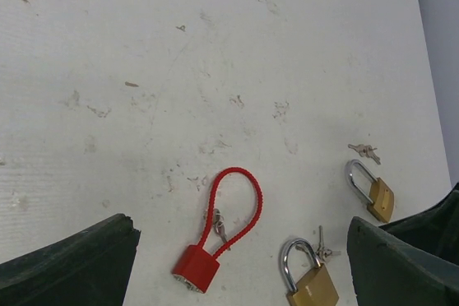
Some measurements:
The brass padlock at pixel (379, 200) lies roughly 0.437 m from the fingertips.
